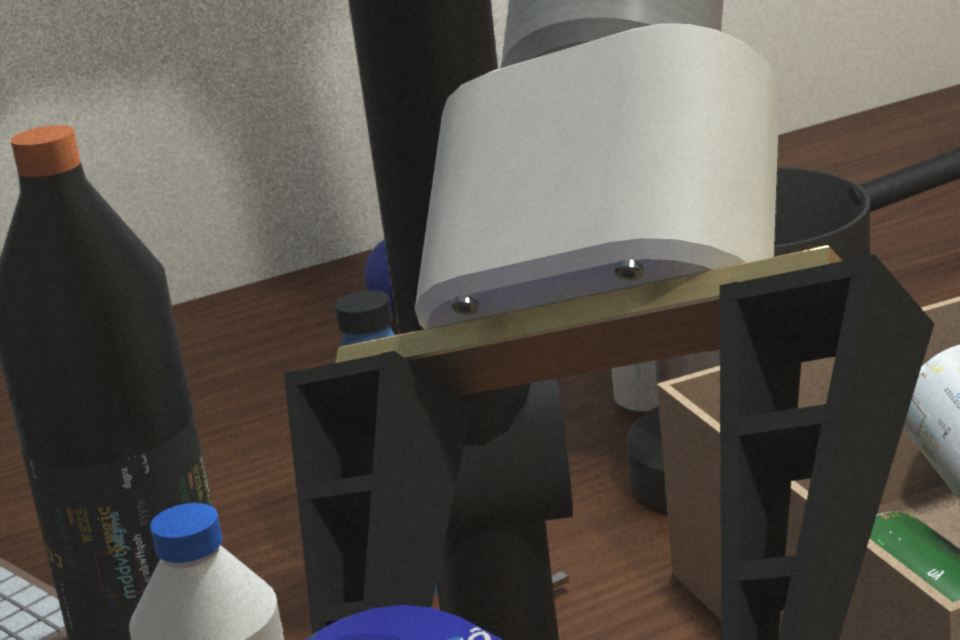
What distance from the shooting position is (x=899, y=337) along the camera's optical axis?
10.92 inches

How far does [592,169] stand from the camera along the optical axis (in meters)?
0.30

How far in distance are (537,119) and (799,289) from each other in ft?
0.21

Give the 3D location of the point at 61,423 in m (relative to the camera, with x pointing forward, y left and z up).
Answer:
(0.834, 0.202, -0.050)

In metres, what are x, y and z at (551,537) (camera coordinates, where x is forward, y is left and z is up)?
(1.033, -0.043, -0.130)

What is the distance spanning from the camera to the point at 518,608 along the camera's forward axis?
2.402 feet

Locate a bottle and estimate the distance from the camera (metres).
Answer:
(92,385), 0.826 metres

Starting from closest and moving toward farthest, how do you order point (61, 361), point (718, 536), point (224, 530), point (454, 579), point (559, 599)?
point (454, 579)
point (61, 361)
point (718, 536)
point (559, 599)
point (224, 530)

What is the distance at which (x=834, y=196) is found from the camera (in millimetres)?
1284

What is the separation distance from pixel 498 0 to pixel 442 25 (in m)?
0.92

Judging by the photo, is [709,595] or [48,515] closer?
[48,515]

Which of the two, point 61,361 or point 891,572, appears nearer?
point 891,572

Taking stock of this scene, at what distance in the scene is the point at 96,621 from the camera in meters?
0.88

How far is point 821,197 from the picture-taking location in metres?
1.29

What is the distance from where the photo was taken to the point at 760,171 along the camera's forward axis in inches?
11.96

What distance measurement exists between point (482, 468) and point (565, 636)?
268 mm

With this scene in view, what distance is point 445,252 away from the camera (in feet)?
1.03

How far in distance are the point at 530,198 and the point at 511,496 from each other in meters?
0.41
